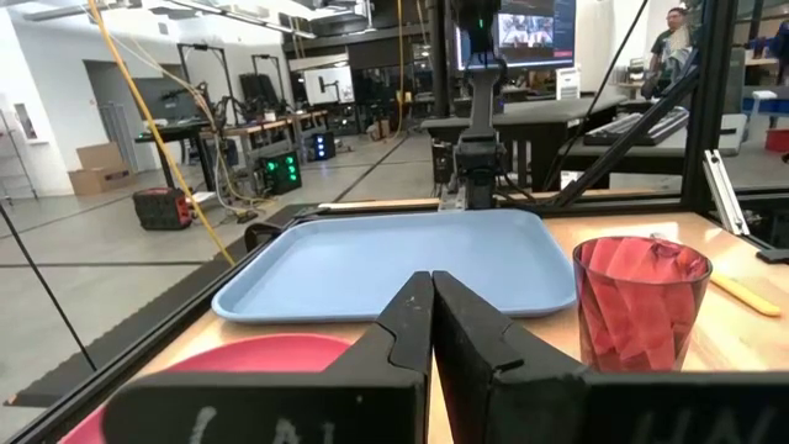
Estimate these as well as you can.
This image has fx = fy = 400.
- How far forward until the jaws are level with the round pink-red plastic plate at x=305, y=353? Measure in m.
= 0.217
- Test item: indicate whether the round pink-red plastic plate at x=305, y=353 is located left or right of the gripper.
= left
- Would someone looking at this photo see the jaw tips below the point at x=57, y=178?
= yes
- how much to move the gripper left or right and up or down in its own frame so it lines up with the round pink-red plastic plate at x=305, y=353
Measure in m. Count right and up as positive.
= -0.099, -0.188
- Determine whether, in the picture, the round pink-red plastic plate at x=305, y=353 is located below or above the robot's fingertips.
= below
